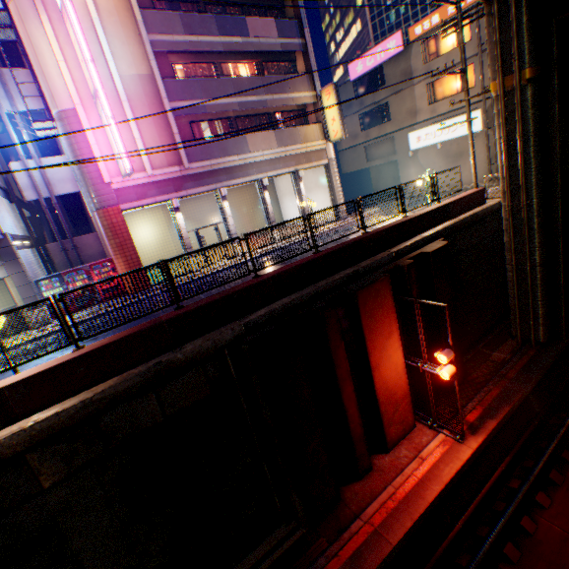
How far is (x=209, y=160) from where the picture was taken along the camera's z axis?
17.8 m

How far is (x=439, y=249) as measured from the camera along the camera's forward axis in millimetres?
11254

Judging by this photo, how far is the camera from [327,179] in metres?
23.0

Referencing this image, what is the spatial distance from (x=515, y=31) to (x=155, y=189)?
16.5 m

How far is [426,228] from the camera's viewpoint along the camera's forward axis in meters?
12.4

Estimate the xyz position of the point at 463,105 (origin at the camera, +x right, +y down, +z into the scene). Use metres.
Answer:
(13.44, -13.44, 22.86)

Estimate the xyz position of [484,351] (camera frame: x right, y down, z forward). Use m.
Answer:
(9.31, 3.10, 14.47)

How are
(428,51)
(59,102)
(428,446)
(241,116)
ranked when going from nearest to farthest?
(428,446) → (59,102) → (241,116) → (428,51)

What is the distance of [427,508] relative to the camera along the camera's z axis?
9.01 meters

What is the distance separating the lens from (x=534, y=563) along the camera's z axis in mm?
8111

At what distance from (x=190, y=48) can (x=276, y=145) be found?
6688 millimetres

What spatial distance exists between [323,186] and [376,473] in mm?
19049

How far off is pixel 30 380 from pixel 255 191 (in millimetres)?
23863

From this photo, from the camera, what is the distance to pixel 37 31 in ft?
44.4

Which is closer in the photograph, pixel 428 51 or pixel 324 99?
pixel 324 99

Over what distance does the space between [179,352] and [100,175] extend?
1228 centimetres

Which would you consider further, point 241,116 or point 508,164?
point 241,116

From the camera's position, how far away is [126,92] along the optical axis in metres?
15.5

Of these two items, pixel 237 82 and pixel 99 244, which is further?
pixel 99 244

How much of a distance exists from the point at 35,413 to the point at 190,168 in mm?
14082

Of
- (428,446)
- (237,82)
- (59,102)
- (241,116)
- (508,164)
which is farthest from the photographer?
(241,116)

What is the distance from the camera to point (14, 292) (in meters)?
14.3

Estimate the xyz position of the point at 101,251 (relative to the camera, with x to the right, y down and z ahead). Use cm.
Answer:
(-1145, -212, 2007)
